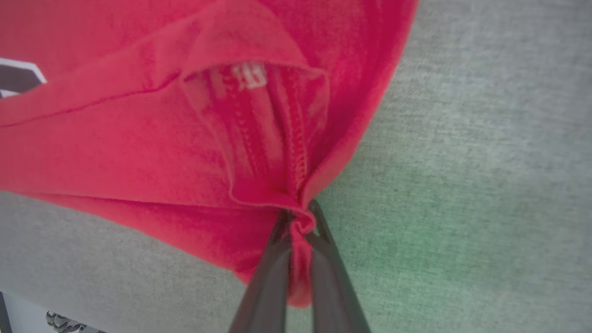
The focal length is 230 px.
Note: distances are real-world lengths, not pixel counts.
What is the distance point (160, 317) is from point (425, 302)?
14.6 cm

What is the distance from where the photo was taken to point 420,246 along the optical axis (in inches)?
3.56

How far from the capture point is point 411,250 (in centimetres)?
9.2

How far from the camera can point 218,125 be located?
0.08 metres

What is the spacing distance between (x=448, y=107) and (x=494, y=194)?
36 millimetres

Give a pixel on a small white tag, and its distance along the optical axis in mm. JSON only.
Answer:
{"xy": [250, 75], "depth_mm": 77}

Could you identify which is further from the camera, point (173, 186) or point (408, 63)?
point (173, 186)

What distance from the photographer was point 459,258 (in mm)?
89

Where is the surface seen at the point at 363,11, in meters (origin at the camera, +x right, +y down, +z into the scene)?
(0.021, -0.048, 0.070)

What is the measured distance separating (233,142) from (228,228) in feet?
0.12

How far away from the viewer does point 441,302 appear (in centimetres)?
9.5

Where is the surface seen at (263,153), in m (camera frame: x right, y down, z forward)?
(-0.012, -0.005, 0.085)

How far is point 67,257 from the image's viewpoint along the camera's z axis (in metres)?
0.14

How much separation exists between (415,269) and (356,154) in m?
0.05

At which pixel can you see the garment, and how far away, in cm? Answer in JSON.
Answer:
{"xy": [135, 139], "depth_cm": 9.4}

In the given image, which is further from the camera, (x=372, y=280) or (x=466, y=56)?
(x=372, y=280)

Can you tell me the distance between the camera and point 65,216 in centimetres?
12.6

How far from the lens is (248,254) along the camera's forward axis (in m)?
0.10
